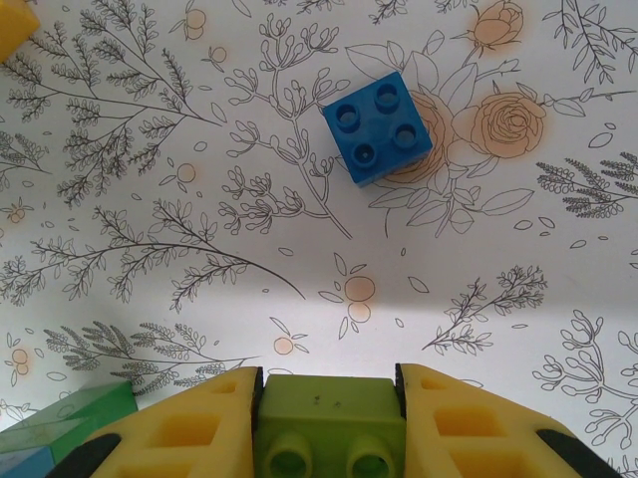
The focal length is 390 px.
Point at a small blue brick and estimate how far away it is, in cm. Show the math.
Position in the image: (375, 124)
Edge pixels: (359, 89), (396, 169)
Size in pixels = √((396 − 359)² + (169 − 89)²) = 88 px
True size ≈ 3.3 cm
Depth = focal length × true size ÷ size in pixels = 390 × 3.3 ÷ 88 = 14.6 cm
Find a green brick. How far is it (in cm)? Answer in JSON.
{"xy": [324, 427], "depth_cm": 7.7}
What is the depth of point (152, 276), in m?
0.182
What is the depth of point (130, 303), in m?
0.185
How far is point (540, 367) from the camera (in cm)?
15.4
